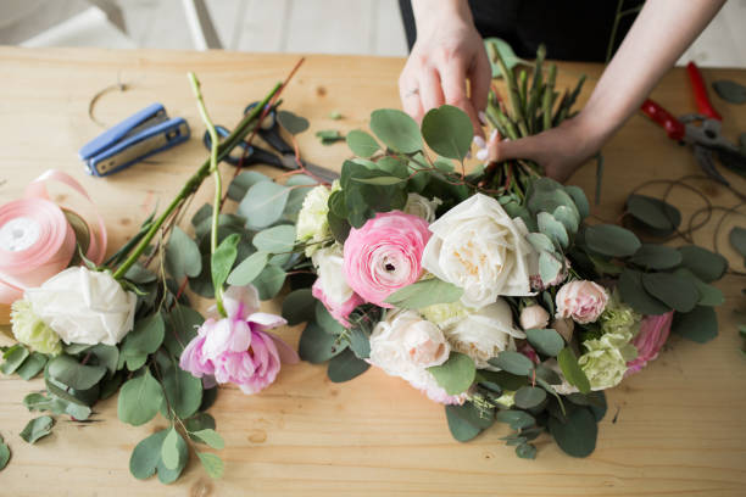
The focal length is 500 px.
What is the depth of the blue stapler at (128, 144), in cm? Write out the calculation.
Edge pixels: (84, 166), (185, 119)
Physical span across the line of sight ≈ 17.8 cm
Apparent span = √((185 - 84)² + (166 - 119)²) = 111 px
Depth = focal length × physical span / apparent span = 500 × 17.8 / 111 = 80.2 cm
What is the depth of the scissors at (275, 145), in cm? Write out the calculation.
Edge pixels: (226, 156), (337, 177)
Physical span across the line of sight ≈ 18.9 cm
Apparent span = √((337 - 226)² + (177 - 156)²) = 113 px
Depth = focal length × physical span / apparent span = 500 × 18.9 / 113 = 83.6 cm
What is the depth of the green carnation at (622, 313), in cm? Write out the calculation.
Edge pixels: (618, 296), (604, 333)
Physical span across the line of sight ≈ 4.4 cm
Apparent span = √((618 - 604)² + (333 - 296)²) = 40 px
Depth = focal length × physical span / apparent span = 500 × 4.4 / 40 = 55.0 cm
